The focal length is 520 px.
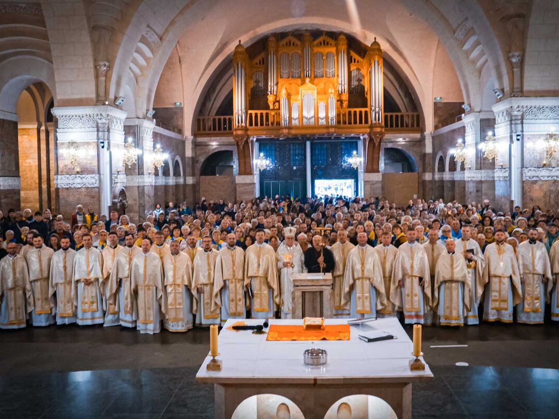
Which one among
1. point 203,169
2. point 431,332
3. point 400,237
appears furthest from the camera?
point 203,169

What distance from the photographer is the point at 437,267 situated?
27.9 ft

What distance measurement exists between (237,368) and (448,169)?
830 inches

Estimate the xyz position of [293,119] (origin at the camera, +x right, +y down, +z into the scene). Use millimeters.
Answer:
(638, -4199, 24368)

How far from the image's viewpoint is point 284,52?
25405 millimetres

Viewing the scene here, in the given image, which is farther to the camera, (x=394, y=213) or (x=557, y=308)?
(x=394, y=213)

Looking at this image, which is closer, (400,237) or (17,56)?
(400,237)

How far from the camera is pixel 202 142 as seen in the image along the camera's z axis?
2639 centimetres

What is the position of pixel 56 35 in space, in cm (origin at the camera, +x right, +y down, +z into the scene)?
(-624, -489, 1472)

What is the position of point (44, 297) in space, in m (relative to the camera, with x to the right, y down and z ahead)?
(-4.01, 1.50, 8.96)

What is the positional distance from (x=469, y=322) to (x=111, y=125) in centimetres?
1169

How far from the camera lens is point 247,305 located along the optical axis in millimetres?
9002

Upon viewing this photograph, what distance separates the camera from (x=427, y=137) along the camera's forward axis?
83.6ft

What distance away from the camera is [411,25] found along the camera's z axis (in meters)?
23.3

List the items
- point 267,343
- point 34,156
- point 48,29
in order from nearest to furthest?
point 267,343, point 48,29, point 34,156

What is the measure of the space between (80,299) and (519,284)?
7.33 m

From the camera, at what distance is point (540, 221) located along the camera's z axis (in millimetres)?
10473

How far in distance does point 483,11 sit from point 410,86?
10598mm

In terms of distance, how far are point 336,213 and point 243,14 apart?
13.1 m

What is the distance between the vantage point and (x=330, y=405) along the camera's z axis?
411 cm

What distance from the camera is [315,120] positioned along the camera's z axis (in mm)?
24165

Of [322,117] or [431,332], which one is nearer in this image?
[431,332]

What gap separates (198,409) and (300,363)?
195 cm
